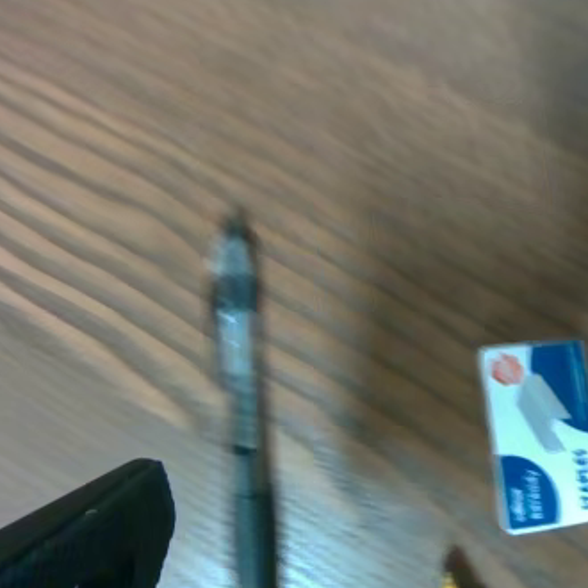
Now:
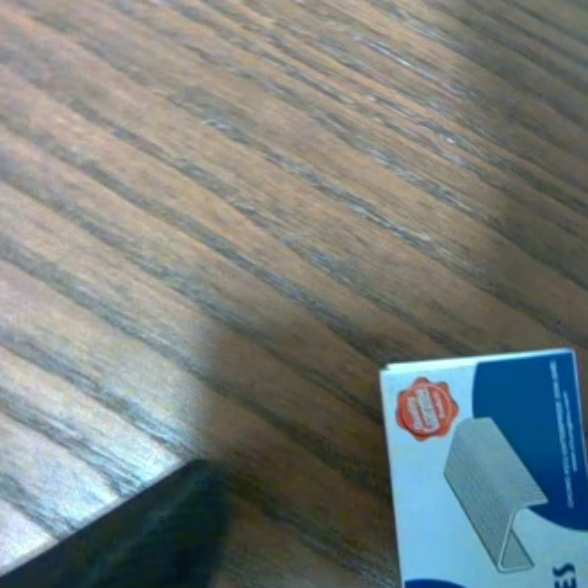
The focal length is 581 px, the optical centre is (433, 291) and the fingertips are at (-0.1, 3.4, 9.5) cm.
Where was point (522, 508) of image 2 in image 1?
[558, 420]
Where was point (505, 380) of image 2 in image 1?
[546, 355]
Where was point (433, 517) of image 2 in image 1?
[512, 424]
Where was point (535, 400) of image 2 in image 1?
[562, 365]
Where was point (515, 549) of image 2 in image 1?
[554, 440]
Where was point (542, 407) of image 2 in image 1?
[566, 369]
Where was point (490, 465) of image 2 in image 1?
[540, 398]
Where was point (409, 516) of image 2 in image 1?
[500, 424]
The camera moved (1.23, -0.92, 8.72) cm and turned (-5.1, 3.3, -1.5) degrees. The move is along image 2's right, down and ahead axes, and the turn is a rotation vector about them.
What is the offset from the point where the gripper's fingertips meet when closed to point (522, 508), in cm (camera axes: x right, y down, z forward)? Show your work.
Match in image 1: (558, 420)
Lens distortion: small
Corrected for the turn = (558, 420) rotated by (5.1, -3.3, 1.5) degrees = (519, 368)
Parallax in y = 368 - 508 = -140 px
Pixels from centre = 368 - 291 = 77 px
Depth = (focal length * move down - pixels from centre * move ahead) / parallax = (581 * (-0.92) - 77 * 8.72) / (-140) = (-534.52 - 671.44) / (-140) = -1205.96 / (-140) = 8.6 cm
Right of the camera = (x - centre x) * depth / focal length = (522 - 433) * 8.6 / 581 = 1.3 cm
Down from the camera = (y - centre y) * depth / focal length = (508 - 291) * 8.6 / 581 = 3.2 cm
From the fingertips = (right, down, depth) - fingertips = (1.3, 3.2, 8.6) - (-0.1, 3.4, 9.5) = (1.4, -0.2, -0.9) cm
Would the fingertips close on that exact spot? yes
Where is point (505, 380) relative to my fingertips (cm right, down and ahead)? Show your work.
Match in image 1: (546, 355)
Lens distortion: small
Corrected for the turn = (546, 355) rotated by (5.1, -3.3, 1.5) degrees = (510, 305)
Parallax in y = 305 - 380 = -75 px
Pixels from centre = 305 - 291 = 14 px
Depth = (focal length * move down - pixels from centre * move ahead) / parallax = (581 * (-0.92) - 14 * 8.72) / (-75) = (-534.52 - 122.08) / (-75) = -656.6 / (-75) = 8.8 cm
Right of the camera = (x - centre x) * depth / focal length = (505 - 433) * 8.8 / 581 = 1.1 cm
Down from the camera = (y - centre y) * depth / focal length = (380 - 291) * 8.8 / 581 = 1.3 cm
From the fingertips = (right, down, depth) - fingertips = (1.1, 1.3, 8.8) - (-0.1, 3.4, 9.5) = (1.2, -2.1, -0.7) cm
Would the fingertips close on that exact spot? no
